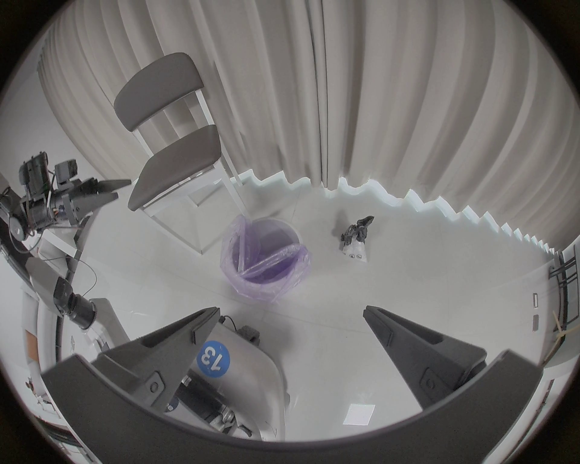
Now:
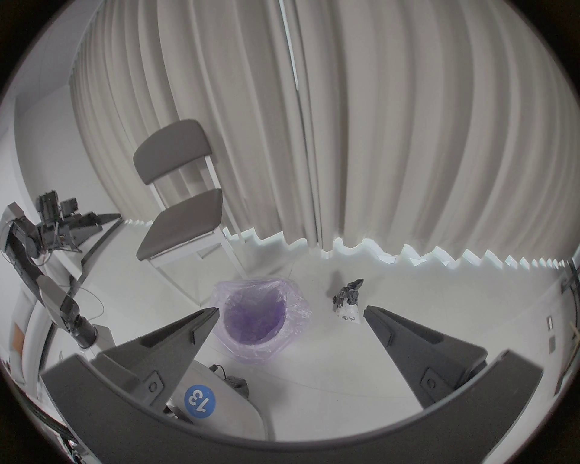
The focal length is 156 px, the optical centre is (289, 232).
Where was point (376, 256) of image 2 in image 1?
[380, 197]
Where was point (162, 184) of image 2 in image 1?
[146, 130]
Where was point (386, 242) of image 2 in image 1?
[392, 184]
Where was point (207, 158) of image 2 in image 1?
[199, 92]
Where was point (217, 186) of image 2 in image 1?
[211, 122]
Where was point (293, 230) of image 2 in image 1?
[296, 169]
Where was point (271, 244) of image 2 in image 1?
[271, 185]
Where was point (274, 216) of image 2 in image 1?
[275, 154]
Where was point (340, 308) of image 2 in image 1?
[347, 246]
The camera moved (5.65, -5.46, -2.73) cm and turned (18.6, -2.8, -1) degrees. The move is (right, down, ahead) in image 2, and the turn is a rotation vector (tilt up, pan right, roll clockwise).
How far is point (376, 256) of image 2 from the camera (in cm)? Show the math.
Match in image 1: (380, 197)
Lens distortion: too large to triangulate
Depth ~ 80.1 cm
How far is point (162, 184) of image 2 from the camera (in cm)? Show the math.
Match in image 1: (146, 130)
Lens distortion: too large to triangulate
Depth ~ 96.8 cm
